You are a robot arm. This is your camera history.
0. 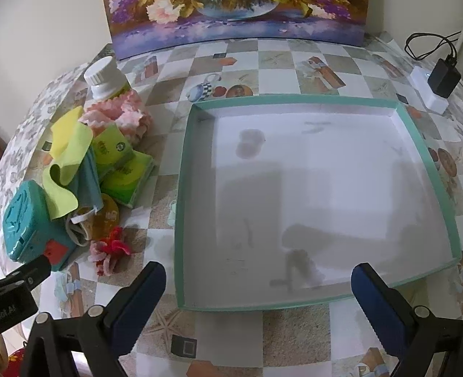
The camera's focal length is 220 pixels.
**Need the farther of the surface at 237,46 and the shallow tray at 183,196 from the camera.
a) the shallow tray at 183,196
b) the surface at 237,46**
b)

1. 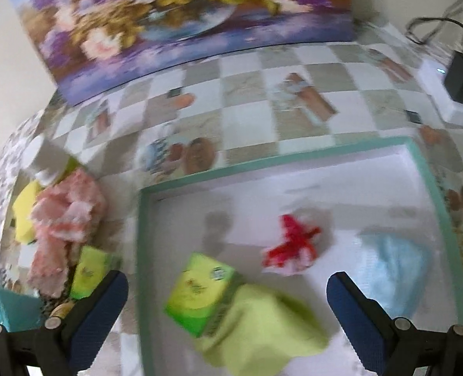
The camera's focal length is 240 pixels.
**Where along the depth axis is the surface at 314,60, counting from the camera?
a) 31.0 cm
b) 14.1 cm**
a)

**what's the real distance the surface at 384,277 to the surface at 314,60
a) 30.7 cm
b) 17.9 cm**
a)

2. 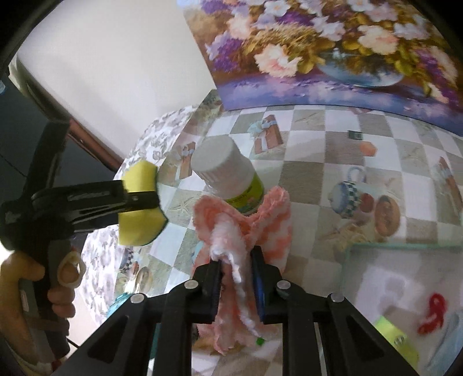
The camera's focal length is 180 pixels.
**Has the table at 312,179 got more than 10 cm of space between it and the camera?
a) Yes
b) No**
a)

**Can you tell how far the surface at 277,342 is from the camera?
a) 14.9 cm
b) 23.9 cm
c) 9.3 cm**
a)

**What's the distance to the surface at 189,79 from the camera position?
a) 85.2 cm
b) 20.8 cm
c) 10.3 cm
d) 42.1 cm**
d)

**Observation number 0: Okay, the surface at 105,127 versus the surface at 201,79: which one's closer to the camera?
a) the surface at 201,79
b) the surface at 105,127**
b)

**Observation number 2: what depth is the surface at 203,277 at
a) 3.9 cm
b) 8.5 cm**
b)

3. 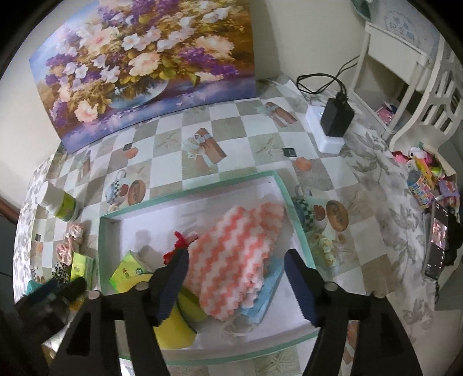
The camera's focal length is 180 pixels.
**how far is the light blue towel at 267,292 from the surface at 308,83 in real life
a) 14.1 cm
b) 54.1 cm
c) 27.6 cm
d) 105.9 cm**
b)

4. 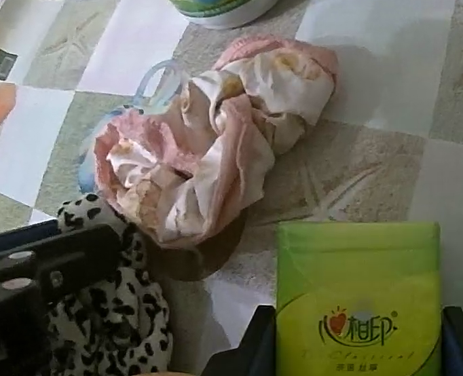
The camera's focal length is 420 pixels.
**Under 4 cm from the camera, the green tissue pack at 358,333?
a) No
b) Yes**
a)

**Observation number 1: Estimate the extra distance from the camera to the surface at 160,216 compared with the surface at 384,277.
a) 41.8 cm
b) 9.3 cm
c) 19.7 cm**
b)

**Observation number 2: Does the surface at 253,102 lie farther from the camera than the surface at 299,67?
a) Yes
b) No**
a)

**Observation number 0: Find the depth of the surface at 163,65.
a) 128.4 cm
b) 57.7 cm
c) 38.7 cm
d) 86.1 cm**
c)

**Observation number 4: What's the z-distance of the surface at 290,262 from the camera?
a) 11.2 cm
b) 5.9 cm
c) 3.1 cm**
a)

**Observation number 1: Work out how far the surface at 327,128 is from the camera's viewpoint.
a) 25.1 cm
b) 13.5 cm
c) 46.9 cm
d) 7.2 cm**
a)

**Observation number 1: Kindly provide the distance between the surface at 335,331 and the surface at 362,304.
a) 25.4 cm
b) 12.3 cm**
b)

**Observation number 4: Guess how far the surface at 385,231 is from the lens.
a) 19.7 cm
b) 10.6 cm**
b)

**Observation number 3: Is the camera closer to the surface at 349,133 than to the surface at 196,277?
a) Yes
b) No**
b)

